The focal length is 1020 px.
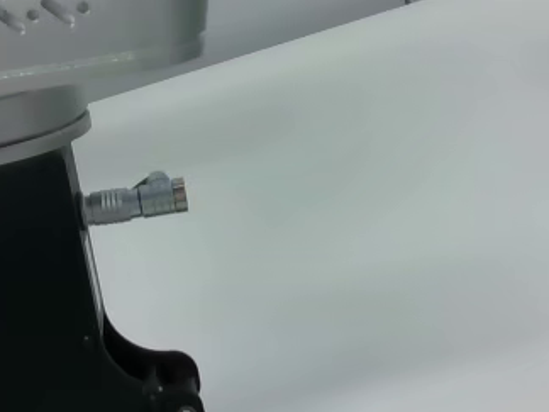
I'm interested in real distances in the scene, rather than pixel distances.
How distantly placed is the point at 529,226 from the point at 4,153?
11.68 inches

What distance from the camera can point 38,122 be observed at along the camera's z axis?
0.712ft

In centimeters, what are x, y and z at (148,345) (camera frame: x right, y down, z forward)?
(-5.6, 6.2, 45.6)

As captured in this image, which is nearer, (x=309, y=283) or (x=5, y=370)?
(x=5, y=370)

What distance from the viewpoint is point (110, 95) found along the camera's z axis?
71.6 cm

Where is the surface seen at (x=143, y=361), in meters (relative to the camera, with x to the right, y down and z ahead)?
(-0.033, 0.039, 0.258)

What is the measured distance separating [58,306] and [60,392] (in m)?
0.022

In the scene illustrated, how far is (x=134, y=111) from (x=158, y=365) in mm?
416

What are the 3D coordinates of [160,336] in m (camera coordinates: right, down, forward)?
(-0.051, 0.059, 0.458)

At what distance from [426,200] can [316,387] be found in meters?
0.127

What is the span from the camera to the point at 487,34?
0.621 m

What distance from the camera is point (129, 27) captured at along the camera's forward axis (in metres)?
0.197

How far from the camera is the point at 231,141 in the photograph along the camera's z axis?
0.592m

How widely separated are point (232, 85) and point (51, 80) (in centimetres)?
45.4

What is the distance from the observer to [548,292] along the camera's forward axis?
42.1 cm

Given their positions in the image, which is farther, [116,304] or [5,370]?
[116,304]

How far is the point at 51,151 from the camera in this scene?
22.1 centimetres

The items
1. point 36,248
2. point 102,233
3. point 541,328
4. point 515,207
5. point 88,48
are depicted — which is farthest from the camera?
point 102,233

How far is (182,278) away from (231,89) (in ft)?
0.635

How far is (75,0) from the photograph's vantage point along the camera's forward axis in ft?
0.637

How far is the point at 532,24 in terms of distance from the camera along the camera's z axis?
0.617 metres

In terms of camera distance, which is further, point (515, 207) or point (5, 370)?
point (515, 207)

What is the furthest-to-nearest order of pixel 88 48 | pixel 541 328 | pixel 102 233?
pixel 102 233 → pixel 541 328 → pixel 88 48
